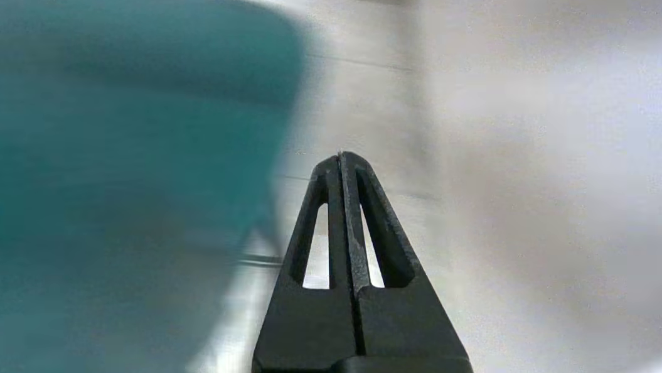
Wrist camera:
The Euclidean distance from the surface at (653, 318) to the surface at (605, 56) measures twenty-five centimetres.
For the surface at (653, 318) versus the surface at (581, 256), the deeper object is the surface at (581, 256).
In camera coordinates, the surface at (533, 267) has a depth of fifty-one centimetres.
